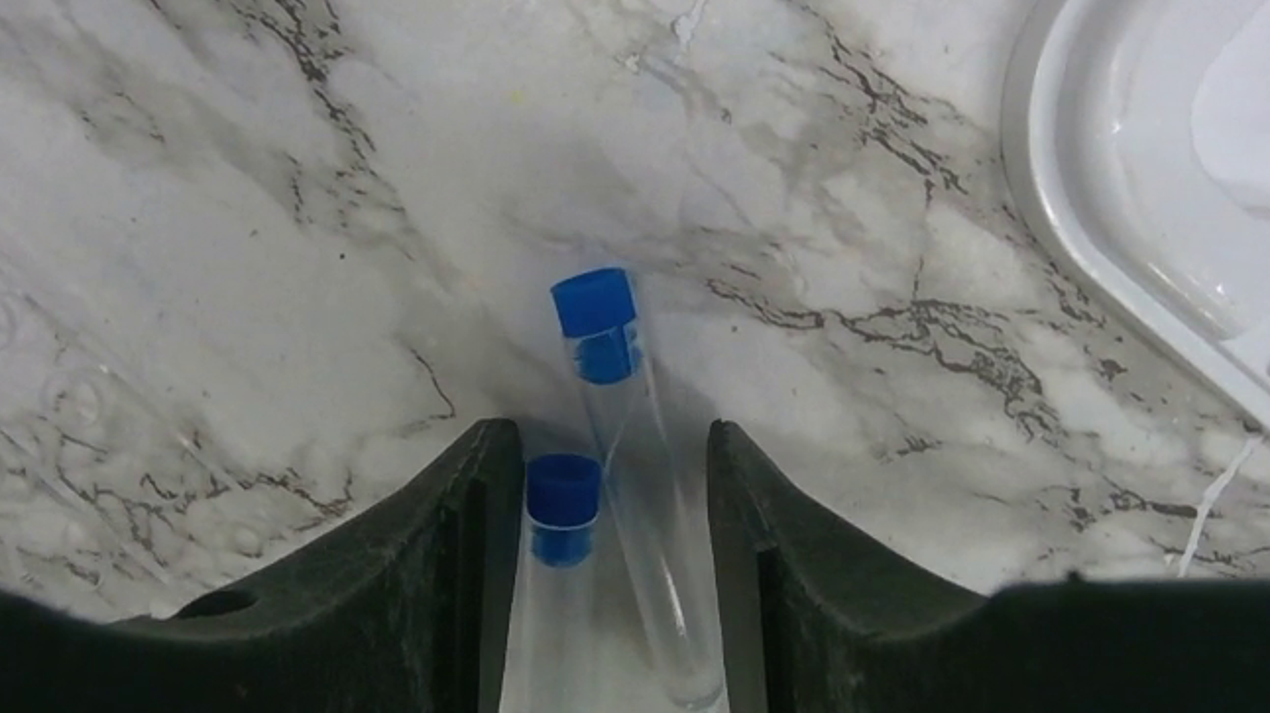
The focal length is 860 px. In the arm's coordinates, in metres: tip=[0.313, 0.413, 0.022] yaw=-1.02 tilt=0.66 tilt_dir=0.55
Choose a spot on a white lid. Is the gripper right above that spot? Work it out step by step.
White lid: at (1235, 120)
Going straight down, the gripper lands at: (612, 433)
Gap right in the image ~ 0.094 m
Gap up in the image ~ 0.053 m
Image right, in the arm's axes = (cos(yaw), sin(yaw)) = (cos(-1.02), sin(-1.02)) = (0.523, -0.852)
Image up, in the arm's axes = (-sin(yaw), cos(yaw)) = (0.852, 0.523)
Move = gap right * image right + gap up * image up = 0.094 * (0.523, -0.852) + 0.053 * (0.852, 0.523) = (0.094, -0.052) m
Target = tip + move = (0.313, 0.413) + (0.094, -0.052) = (0.407, 0.361) m
Length of the move = sqrt(0.094**2 + (-0.052)**2) = 0.107 m
Lined up (within 0.02 m)? 0.107 >= 0.02, so no
